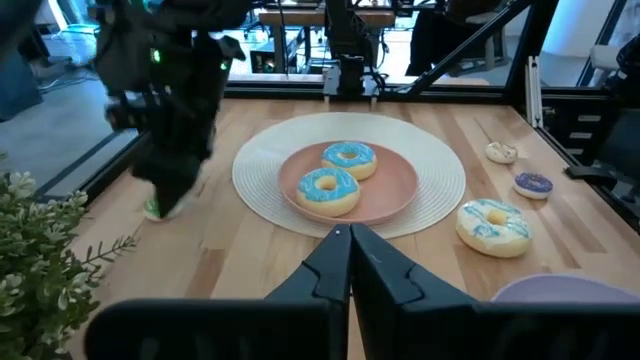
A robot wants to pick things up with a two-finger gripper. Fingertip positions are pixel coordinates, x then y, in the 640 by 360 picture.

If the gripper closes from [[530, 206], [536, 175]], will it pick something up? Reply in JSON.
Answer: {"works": true}

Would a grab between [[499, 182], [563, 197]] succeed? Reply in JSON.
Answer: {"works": true}

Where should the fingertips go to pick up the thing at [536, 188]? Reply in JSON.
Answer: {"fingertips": [[505, 180], [557, 198]]}

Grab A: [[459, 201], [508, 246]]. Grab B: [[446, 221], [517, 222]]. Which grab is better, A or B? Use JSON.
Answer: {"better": "B", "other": "finger_hits_object"}

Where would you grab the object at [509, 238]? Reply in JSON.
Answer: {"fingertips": [[452, 215], [511, 264]]}

